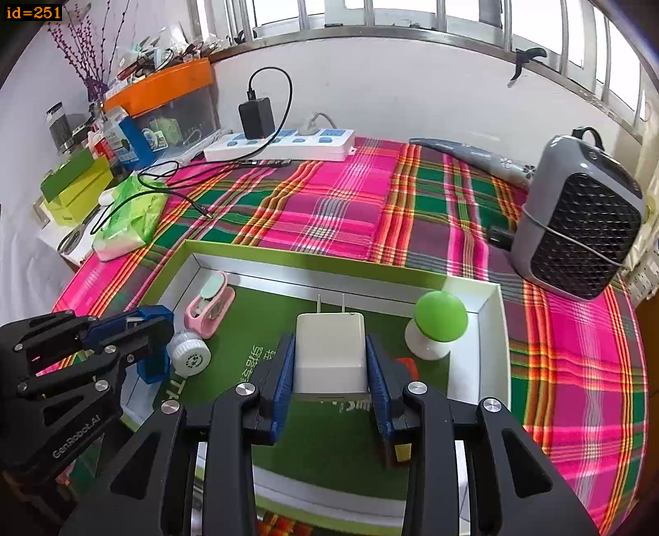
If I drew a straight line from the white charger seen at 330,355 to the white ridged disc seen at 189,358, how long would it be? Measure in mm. 93 mm.
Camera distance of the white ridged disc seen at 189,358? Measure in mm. 135 mm.
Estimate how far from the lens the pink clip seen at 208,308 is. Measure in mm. 158 mm.
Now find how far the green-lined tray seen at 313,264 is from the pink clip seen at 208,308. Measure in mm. 78 mm.
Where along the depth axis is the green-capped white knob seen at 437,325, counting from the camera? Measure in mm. 128 mm.
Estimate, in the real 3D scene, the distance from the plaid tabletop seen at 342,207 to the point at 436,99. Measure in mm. 368 mm.
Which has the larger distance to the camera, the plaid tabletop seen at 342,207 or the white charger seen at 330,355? The plaid tabletop.
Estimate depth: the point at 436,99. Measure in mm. 374 mm.
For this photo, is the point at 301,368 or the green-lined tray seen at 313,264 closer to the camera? The point at 301,368.
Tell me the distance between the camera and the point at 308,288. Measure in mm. 186 mm.
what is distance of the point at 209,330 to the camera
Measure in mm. 162 mm.
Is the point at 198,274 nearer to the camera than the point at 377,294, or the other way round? The point at 377,294.
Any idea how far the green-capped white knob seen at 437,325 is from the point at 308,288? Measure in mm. 95 mm.
